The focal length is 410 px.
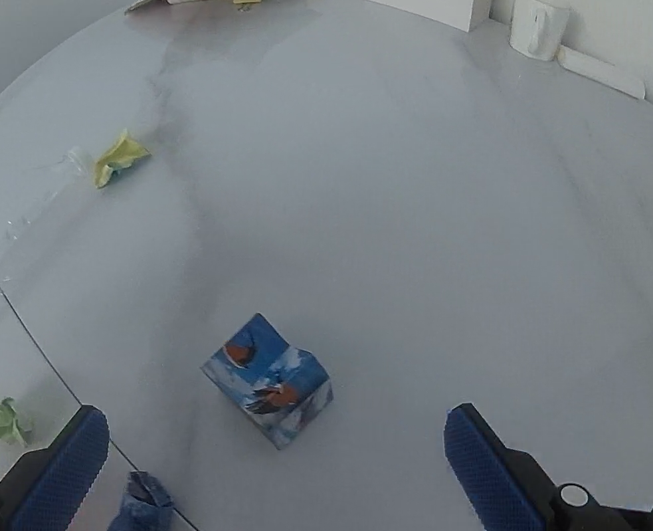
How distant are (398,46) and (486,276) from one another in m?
0.35

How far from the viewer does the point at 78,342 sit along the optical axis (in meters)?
0.27

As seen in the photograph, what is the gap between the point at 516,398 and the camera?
0.24 meters

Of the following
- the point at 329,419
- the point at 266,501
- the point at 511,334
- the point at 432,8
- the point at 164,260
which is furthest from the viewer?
the point at 432,8

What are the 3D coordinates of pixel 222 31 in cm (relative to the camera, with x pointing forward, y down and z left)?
(52.4, -35.2, 14.3)

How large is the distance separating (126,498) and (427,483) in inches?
7.21

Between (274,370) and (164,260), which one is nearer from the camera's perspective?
(274,370)

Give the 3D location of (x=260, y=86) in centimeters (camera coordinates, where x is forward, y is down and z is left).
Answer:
(43.0, -20.5, 7.0)

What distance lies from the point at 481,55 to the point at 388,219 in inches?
13.42

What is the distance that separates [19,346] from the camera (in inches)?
10.26

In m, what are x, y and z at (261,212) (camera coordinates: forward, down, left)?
(0.328, -0.043, 0.052)

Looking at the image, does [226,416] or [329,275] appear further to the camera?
[329,275]

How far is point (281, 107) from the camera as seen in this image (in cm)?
40.5

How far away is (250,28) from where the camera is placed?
1.719ft

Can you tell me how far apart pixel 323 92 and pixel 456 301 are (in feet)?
0.89

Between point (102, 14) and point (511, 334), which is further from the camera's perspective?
point (102, 14)

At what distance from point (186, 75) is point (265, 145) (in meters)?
0.19

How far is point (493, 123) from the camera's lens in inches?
15.53

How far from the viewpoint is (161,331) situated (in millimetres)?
271

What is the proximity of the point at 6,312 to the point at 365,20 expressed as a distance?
1.928 feet

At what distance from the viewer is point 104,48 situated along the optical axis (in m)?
0.54

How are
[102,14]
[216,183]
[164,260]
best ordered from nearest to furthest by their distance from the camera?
1. [164,260]
2. [216,183]
3. [102,14]

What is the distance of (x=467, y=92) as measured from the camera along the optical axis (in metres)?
0.42
